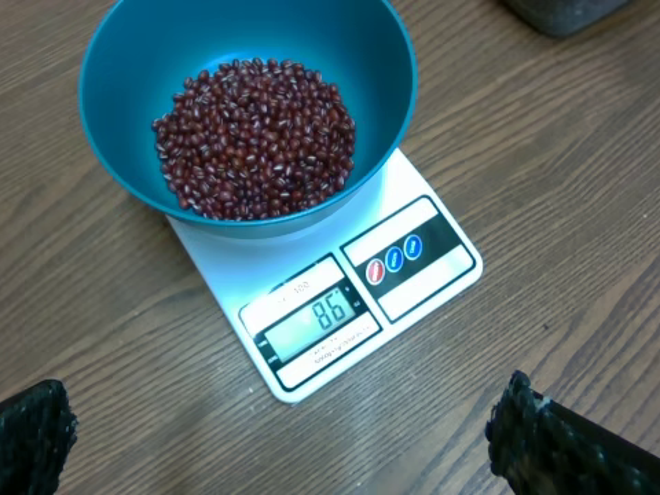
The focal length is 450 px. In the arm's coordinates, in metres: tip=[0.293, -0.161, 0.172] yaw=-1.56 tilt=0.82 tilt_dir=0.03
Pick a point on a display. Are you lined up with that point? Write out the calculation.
Display: at (326, 314)
Going straight down, the gripper lands at: (294, 413)
Gap right in the picture: about 0.020 m
Gap up in the picture: about 0.056 m
Picture right, in the arm's axes = (cos(yaw), sin(yaw)) = (cos(-1.56), sin(-1.56)) = (0.011, -1.000)
Picture up, in the arm's axes = (-sin(yaw), cos(yaw)) = (1.000, 0.011)
Move = gap right * picture right + gap up * picture up = 0.020 * (0.011, -1.000) + 0.056 * (1.000, 0.011) = (0.056, -0.019) m
Target = tip + move = (0.293, -0.161) + (0.056, -0.019) = (0.349, -0.180) m
Distance to move = sqrt(0.056^2 + (-0.019)^2) = 0.059 m
Lined up (within 0.02 m)? 0.059 >= 0.02, so no
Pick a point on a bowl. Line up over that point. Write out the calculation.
Bowl: at (161, 40)
Going straight down, the gripper lands at: (294, 413)
Gap right in the picture: about -0.079 m
Gap up in the picture: about 0.207 m
Picture right, in the arm's axes = (cos(yaw), sin(yaw)) = (cos(-1.56), sin(-1.56)) = (0.011, -1.000)
Picture up, in the arm's axes = (-sin(yaw), cos(yaw)) = (1.000, 0.011)
Move = gap right * picture right + gap up * picture up = -0.079 * (0.011, -1.000) + 0.207 * (1.000, 0.011) = (0.206, 0.081) m
Target = tip + move = (0.293, -0.161) + (0.206, 0.081) = (0.499, -0.080) m
Distance to move = sqrt(0.206^2 + 0.081^2) = 0.221 m
Lined up already (within 0.02 m)? 0.221 >= 0.02, so no
